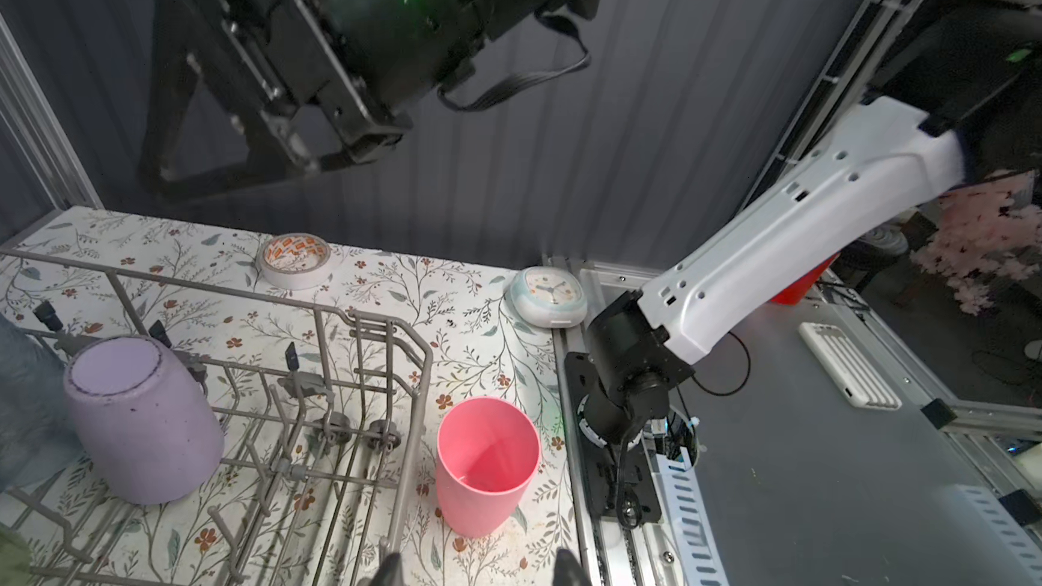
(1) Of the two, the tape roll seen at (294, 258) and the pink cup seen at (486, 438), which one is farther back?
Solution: the tape roll
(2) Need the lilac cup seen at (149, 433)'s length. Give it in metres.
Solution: about 0.119 m
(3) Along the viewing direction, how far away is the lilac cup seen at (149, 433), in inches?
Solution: about 10.2 in
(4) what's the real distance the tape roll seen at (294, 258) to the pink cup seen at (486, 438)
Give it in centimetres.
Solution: about 39.5 cm
